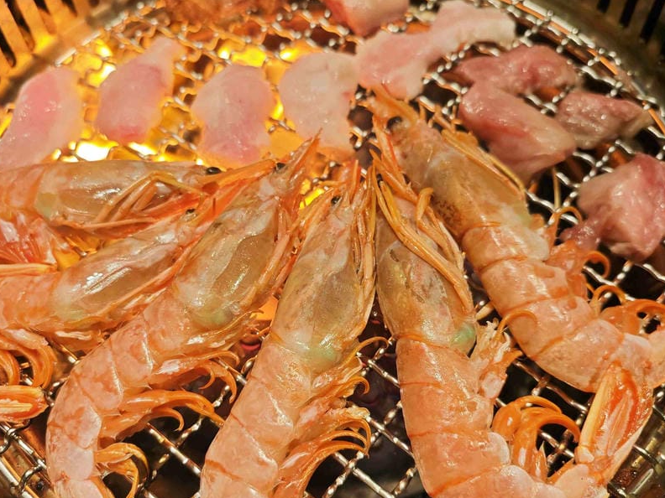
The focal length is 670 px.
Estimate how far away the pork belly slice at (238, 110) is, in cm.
27.2
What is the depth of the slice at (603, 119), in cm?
26.0
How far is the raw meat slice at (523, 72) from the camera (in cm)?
26.7
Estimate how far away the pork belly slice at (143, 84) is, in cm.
28.3
